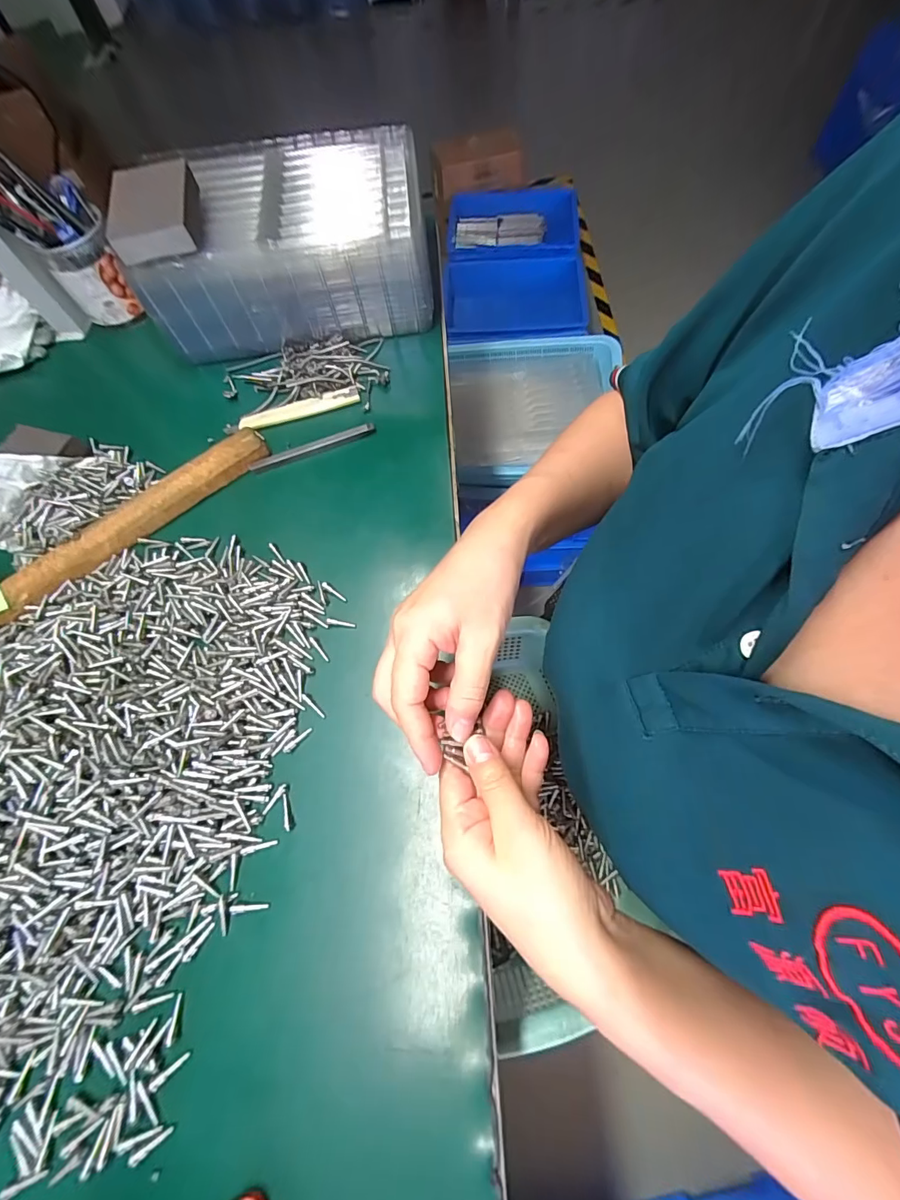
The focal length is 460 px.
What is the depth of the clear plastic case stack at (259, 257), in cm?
49.0
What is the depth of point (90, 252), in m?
0.466
